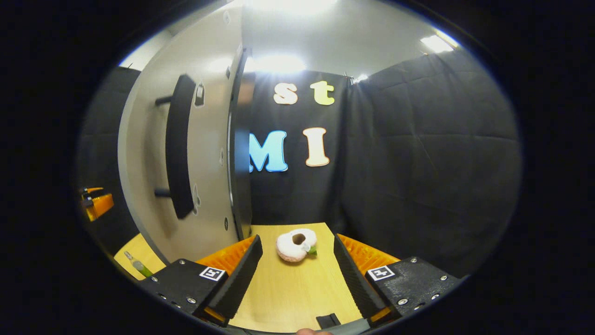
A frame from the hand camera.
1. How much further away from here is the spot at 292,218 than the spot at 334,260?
The front-to-back separation from the spot at 334,260 back to the spot at 292,218 is 32.0 cm.
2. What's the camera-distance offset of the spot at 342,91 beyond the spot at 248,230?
Along the optical axis, the spot at 342,91 lies beyond the spot at 248,230 by 46.9 cm.
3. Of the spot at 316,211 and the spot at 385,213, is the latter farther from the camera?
No
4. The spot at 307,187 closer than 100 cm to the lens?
Yes
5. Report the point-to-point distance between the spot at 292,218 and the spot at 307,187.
The Euclidean distance from the spot at 292,218 to the spot at 307,187 measures 22.3 cm.
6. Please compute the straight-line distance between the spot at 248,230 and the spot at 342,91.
distance from the spot at 248,230 to the spot at 342,91 is roughly 123.0 cm
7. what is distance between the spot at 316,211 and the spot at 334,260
The spot at 316,211 and the spot at 334,260 are 37.3 cm apart.
